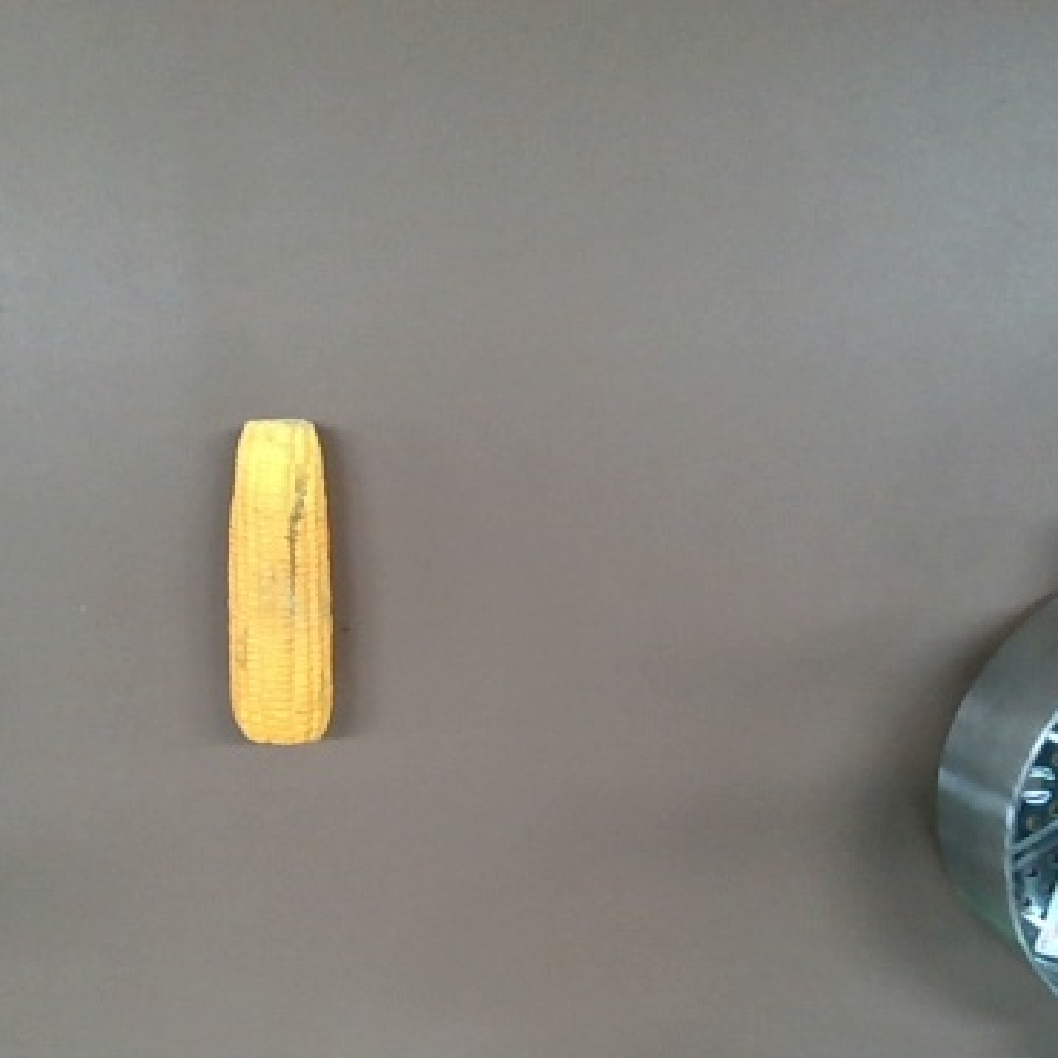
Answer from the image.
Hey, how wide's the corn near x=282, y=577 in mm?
Roughly 48 mm
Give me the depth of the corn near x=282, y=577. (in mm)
Roughly 514 mm
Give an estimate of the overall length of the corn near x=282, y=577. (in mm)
Roughly 155 mm
